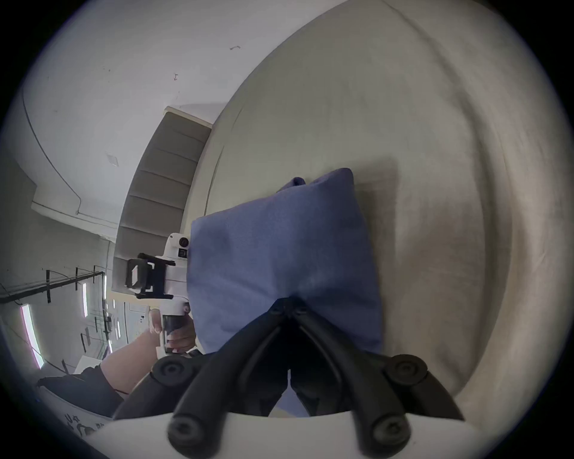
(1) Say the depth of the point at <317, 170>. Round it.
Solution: Approx. 0.13 m
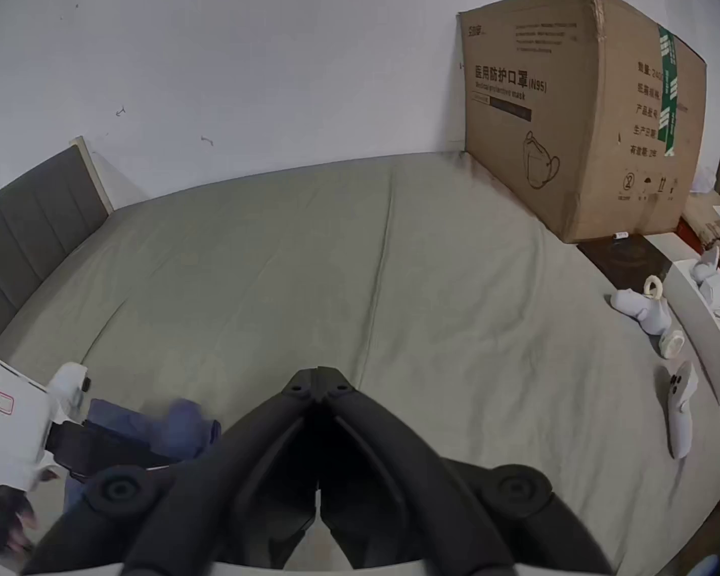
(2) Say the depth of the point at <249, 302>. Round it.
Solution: Approx. 0.44 m
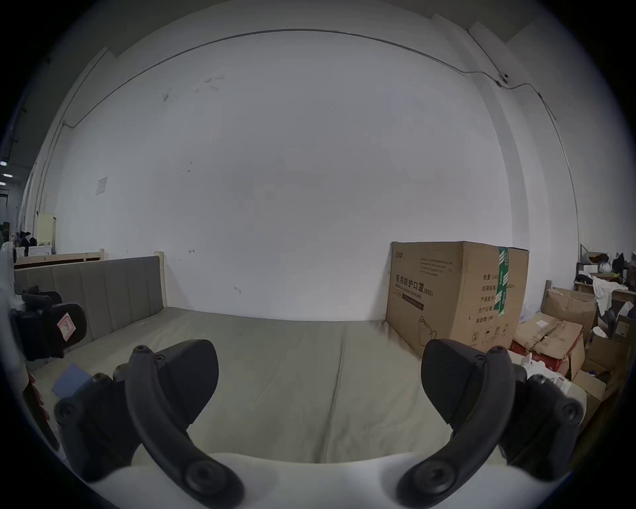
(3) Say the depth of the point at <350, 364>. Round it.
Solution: Approx. 0.64 m
